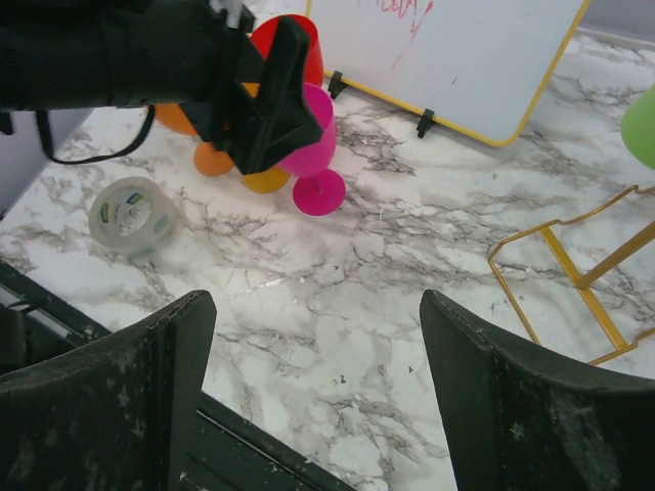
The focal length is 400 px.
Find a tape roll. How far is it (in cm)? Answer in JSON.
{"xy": [133, 214], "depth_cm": 59.3}
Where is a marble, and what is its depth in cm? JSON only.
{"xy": [319, 358], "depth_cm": 47.9}
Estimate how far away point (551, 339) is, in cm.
45.1
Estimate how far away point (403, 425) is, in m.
0.440
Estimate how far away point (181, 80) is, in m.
0.223
